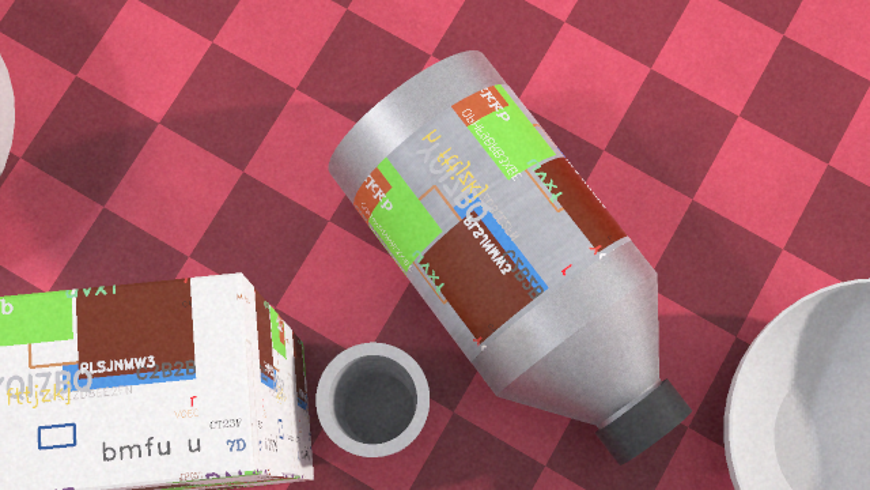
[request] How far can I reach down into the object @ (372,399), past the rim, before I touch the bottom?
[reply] ~45mm
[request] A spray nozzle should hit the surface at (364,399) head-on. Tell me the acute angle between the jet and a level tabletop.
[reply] ~90 degrees
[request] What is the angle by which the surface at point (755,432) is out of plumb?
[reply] ~56 degrees
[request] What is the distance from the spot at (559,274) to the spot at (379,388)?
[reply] ~91mm
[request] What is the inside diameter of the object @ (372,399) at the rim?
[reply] ~28mm
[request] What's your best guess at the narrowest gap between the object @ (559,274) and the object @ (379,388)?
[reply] ~16mm
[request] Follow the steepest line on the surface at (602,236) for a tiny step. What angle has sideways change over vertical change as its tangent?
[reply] ~49 degrees
